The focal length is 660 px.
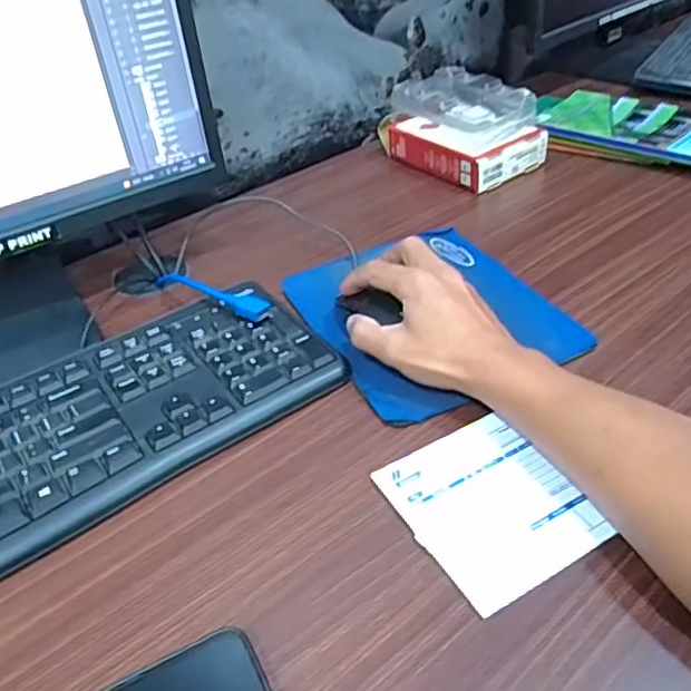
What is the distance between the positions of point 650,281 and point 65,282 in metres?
0.509

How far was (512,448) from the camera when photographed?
407 mm

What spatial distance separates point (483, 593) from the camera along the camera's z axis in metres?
0.335

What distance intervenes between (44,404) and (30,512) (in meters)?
0.093

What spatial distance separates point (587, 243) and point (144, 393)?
39.9 centimetres

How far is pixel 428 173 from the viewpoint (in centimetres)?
73.3

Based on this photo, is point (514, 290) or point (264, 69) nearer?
point (514, 290)

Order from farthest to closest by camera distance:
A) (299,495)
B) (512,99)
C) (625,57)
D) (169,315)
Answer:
1. (625,57)
2. (512,99)
3. (169,315)
4. (299,495)

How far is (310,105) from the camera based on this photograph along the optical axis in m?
0.783

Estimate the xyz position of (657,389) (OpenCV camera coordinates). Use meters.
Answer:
(0.209, 0.030, 0.443)

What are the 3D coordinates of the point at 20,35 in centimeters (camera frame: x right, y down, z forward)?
(-22.5, -21.5, 45.7)

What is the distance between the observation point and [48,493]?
0.389 meters

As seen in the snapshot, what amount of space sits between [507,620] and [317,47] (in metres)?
0.652

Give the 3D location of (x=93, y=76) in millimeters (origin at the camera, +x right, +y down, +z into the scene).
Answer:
(-189, -202, 494)

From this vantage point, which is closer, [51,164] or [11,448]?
[11,448]

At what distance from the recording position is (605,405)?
1.170ft

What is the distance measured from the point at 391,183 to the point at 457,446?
414 mm

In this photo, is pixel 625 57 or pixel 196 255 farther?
pixel 625 57

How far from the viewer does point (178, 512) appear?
396 mm

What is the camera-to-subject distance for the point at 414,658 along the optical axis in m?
0.316

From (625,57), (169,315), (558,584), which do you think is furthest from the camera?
(625,57)

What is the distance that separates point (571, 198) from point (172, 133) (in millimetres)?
399

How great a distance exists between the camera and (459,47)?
0.890 m
